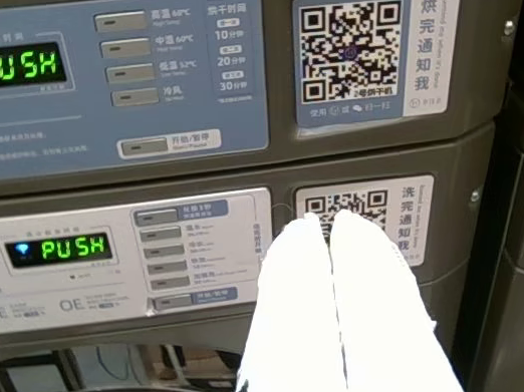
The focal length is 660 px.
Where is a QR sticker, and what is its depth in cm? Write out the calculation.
Pixel: (348, 31)
Opposite edges: (300, 53), (401, 49)
Apparent span = √((401 - 300)² + (53 - 49)²) = 101 px
True span ≈ 6.3 cm
Distance from the camera = focal length × true span / apparent span = 660 × 6.3 / 101 = 41.2 cm
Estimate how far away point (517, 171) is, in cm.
51.1
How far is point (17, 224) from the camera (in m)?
0.44
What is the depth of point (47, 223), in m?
0.44
